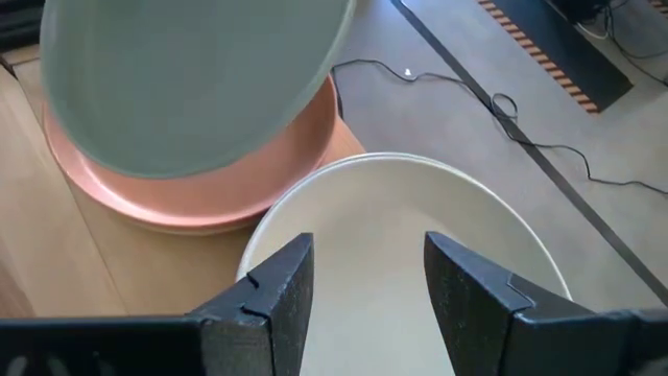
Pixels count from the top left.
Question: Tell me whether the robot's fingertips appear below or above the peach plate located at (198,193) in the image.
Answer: below

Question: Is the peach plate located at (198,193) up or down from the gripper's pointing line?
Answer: down

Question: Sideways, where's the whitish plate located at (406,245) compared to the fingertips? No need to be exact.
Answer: right 3 centimetres

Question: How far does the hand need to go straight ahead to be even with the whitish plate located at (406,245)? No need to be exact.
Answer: 10 centimetres

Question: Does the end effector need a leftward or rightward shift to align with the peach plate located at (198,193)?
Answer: left

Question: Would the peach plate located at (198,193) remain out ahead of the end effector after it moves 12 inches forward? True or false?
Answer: false

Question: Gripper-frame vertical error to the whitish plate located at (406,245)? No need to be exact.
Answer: down 6 centimetres

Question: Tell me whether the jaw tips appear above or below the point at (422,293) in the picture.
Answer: above

